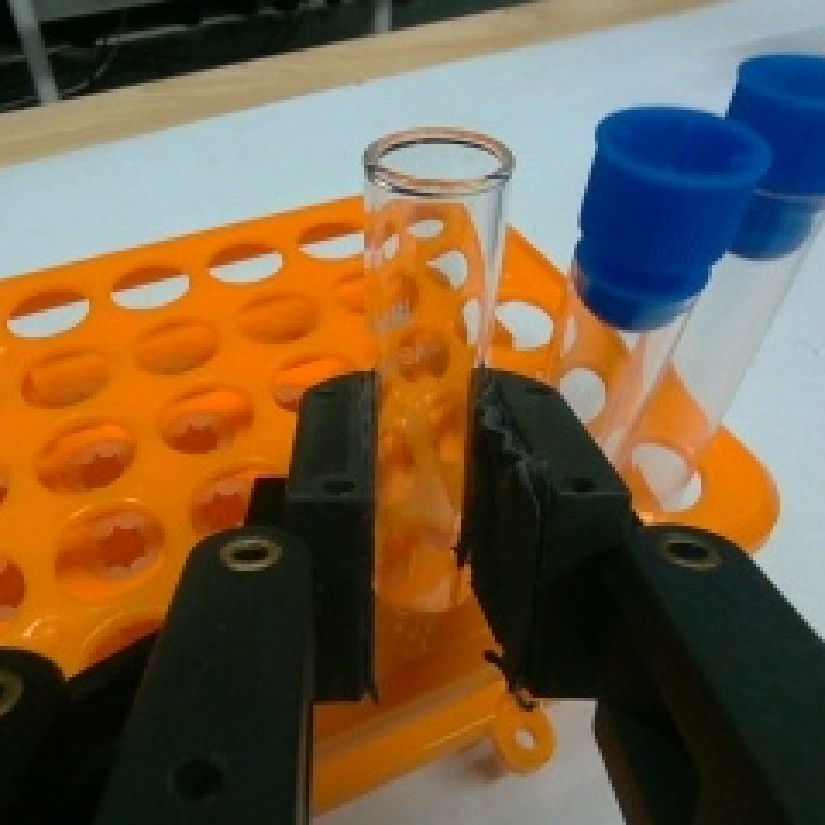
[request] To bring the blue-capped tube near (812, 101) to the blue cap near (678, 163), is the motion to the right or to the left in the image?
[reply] left
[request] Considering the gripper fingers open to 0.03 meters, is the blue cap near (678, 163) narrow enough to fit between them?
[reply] Yes
